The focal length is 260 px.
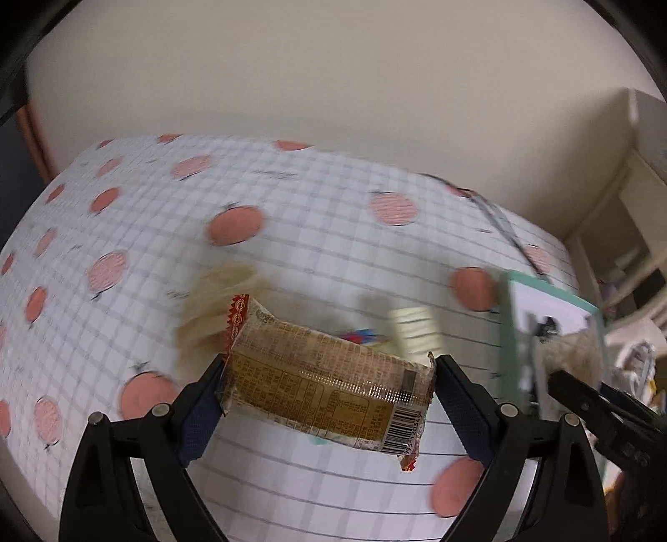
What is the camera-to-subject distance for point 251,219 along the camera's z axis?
28.6 cm

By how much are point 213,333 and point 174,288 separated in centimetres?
10.0

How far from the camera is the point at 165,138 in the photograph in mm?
394

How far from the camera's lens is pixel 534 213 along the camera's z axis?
16.17 inches

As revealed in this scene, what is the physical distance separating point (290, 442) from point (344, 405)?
0.123 metres

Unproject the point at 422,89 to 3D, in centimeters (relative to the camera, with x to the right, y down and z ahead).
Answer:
(15.0, -32.5, 30.7)

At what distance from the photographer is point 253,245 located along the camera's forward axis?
26.6 centimetres

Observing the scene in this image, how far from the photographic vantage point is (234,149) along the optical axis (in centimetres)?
36.9

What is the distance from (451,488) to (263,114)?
626 mm

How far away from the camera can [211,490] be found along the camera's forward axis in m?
0.140

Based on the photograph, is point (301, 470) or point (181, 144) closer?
point (301, 470)

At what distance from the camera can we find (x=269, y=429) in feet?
0.578

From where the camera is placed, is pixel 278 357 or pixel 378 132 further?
pixel 378 132

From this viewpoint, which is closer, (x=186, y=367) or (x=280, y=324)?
(x=280, y=324)

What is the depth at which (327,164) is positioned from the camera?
0.359m

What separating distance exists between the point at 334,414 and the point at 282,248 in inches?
8.26

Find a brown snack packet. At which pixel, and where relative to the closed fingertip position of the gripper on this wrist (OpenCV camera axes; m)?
(321,388), offset (-0.003, 0.002, -0.043)

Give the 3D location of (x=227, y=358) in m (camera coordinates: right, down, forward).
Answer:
(-0.041, 0.028, 0.093)
